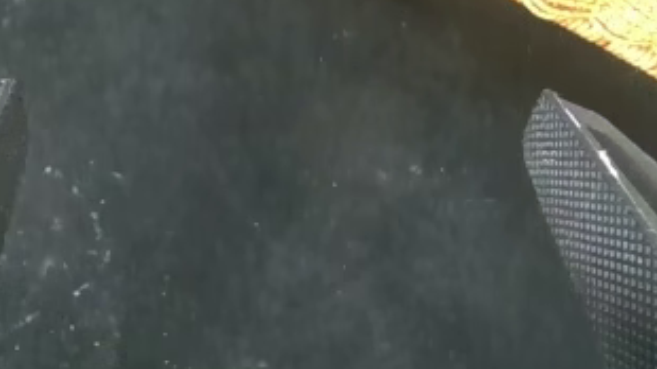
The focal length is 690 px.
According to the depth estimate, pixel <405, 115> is twenty-eight centimetres from the camera.
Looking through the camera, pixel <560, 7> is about twenty-six centimetres away.
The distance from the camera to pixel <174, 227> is twenty-eight centimetres.
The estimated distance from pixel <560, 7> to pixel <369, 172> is nine centimetres.
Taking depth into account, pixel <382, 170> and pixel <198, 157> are seven centimetres apart.
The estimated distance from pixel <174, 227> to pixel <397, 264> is nine centimetres.
